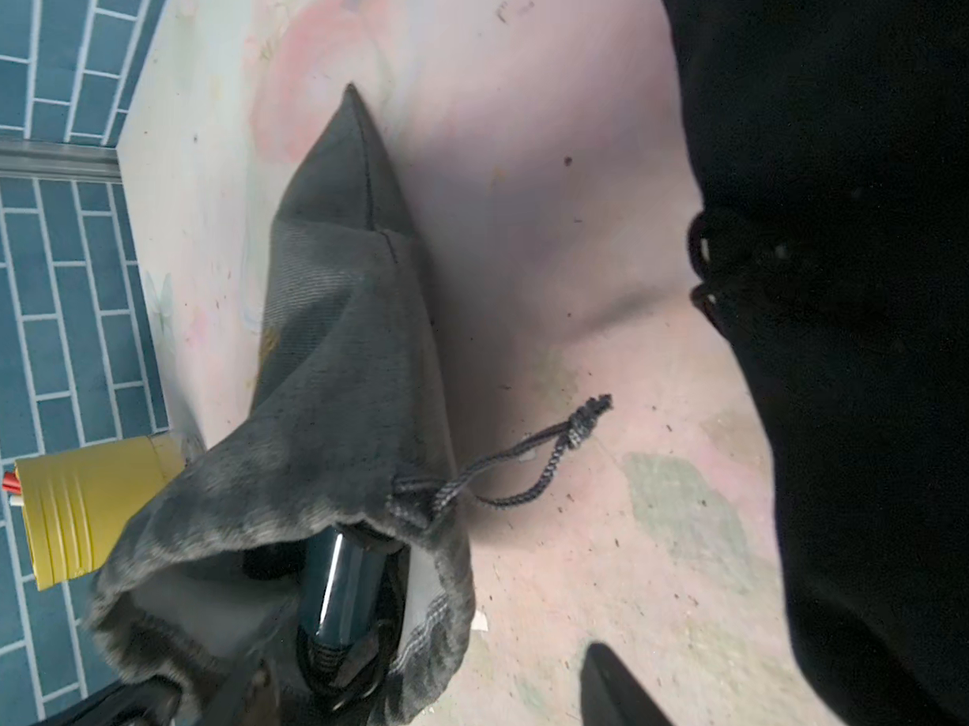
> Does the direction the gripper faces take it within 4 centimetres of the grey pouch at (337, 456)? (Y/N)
Y
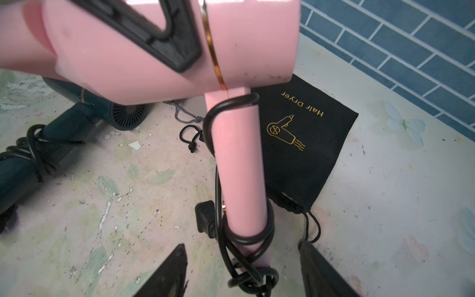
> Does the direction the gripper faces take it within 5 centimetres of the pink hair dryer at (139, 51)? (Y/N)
N
